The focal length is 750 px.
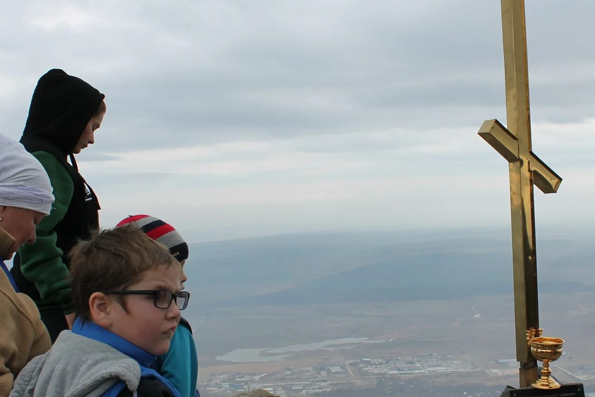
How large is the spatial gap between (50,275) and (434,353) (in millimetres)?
20642

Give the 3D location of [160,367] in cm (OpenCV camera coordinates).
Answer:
(-40, 50, 225)

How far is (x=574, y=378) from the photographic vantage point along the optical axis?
4.47m

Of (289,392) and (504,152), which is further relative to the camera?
(289,392)

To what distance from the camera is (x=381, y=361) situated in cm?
1408

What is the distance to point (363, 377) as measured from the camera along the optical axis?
985 cm

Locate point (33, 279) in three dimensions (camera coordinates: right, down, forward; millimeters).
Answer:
(-976, 302, 2894)

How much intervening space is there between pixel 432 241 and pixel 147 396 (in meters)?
45.5

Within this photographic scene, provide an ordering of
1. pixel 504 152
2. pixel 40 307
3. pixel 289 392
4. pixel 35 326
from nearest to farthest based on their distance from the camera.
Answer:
pixel 35 326
pixel 40 307
pixel 504 152
pixel 289 392

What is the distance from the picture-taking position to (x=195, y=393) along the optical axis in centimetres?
248

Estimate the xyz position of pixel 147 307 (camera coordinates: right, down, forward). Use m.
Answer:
(-0.37, 0.27, 1.93)

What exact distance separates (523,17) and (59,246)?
2.93m

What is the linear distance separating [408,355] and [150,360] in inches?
792

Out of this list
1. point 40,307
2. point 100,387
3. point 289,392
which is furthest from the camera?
point 289,392

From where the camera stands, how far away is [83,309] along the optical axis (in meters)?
1.96

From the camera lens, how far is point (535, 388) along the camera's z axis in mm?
4016

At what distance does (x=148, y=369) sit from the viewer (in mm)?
1865

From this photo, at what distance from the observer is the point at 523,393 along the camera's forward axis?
3.99 m

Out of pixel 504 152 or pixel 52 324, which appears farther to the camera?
pixel 504 152

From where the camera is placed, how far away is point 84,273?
6.35ft

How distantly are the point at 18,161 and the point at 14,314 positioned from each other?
47cm

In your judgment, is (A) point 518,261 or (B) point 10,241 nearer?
(B) point 10,241

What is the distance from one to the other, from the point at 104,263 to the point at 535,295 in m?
3.09
